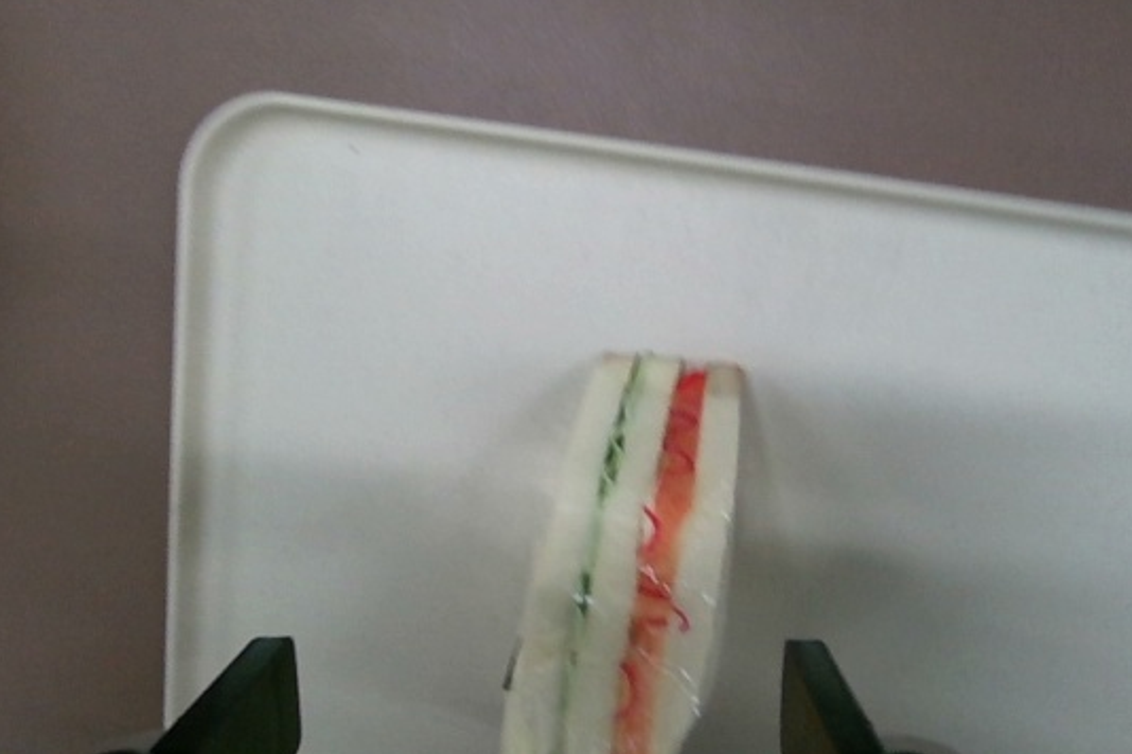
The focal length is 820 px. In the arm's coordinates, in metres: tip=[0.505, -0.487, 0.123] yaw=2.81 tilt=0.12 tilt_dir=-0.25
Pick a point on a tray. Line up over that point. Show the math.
Tray: at (1010, 488)
Where the gripper would land: (593, 530)
Gap right in the image ~ 0.130 m
Gap up in the image ~ -0.001 m
Image right, in the arm's axes = (cos(yaw), sin(yaw)) = (cos(2.81), sin(2.81)) = (-0.946, 0.326)
Image up, in the arm's axes = (-sin(yaw), cos(yaw)) = (-0.326, -0.946)
Move = gap right * image right + gap up * image up = 0.130 * (-0.946, 0.326) + (-0.001) * (-0.326, -0.946) = (-0.123, 0.043) m
Target = tip + move = (0.505, -0.487) + (-0.123, 0.043) = (0.382, -0.444) m
Length of the move = sqrt((-0.123)**2 + 0.043**2) = 0.130 m
Lined up before the move (within 0.02 m)? 0.130 >= 0.02, so no
